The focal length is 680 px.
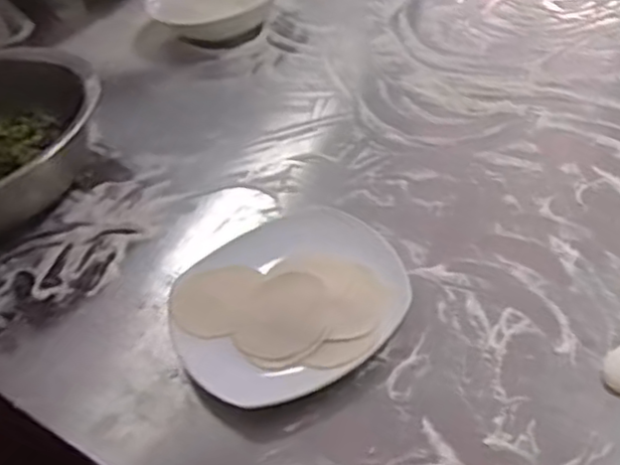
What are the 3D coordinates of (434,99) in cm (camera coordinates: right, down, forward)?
(13.9, -14.9, 74.7)

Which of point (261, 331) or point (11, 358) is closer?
point (261, 331)

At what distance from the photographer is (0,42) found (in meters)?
0.98

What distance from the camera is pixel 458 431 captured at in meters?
0.47

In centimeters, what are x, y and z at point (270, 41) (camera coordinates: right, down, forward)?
(-4.6, -25.1, 92.2)

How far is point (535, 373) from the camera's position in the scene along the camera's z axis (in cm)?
48.4

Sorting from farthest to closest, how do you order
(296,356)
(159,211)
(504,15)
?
(504,15)
(159,211)
(296,356)

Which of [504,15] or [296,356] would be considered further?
[504,15]

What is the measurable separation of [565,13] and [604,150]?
0.29m

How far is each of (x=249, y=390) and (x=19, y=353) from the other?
0.702 feet

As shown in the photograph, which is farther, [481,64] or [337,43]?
[337,43]

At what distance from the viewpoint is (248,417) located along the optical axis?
0.55 meters

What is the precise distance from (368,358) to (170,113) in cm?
45.6

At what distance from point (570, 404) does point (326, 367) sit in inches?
7.24

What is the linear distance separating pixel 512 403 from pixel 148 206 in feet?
1.41

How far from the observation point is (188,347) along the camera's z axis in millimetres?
583

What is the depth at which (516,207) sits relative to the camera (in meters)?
0.61

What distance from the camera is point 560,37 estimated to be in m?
0.79

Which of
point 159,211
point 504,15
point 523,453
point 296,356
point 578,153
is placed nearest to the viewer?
point 523,453

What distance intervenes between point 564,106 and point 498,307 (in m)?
0.28

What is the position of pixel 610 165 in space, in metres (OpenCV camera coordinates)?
(0.290, -0.065, 0.614)

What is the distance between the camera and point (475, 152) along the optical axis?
2.186 feet

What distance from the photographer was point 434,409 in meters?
0.49
